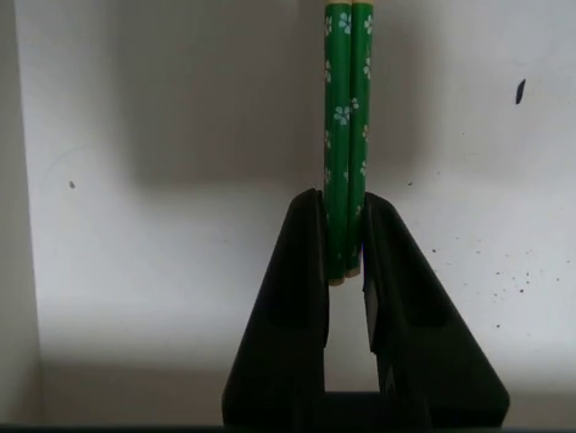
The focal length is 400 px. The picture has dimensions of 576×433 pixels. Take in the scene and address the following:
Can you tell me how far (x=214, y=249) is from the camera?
0.521 feet

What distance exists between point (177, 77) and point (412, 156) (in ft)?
0.288

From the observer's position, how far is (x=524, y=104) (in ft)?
0.471

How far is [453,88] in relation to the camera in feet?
0.461

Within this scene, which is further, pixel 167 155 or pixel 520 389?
pixel 520 389

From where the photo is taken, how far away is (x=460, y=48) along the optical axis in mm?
135

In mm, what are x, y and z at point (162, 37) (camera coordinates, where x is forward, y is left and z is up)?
(126, 39, 56)

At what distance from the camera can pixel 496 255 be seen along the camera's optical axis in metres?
0.167

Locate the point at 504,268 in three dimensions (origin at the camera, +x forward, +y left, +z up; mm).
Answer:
(170, -95, -23)

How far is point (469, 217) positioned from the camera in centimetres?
16.0

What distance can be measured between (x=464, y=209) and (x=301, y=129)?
75 millimetres

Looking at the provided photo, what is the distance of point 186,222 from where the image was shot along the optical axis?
153 millimetres

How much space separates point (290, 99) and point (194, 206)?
0.173 ft

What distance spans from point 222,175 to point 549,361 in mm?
182

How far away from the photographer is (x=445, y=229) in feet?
0.529

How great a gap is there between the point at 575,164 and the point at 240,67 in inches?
5.35

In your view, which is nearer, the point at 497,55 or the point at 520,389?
the point at 497,55

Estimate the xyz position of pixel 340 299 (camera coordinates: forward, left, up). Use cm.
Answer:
(15.5, -2.0, -3.2)

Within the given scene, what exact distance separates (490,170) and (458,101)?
3.1 centimetres

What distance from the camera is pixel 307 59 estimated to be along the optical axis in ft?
0.430
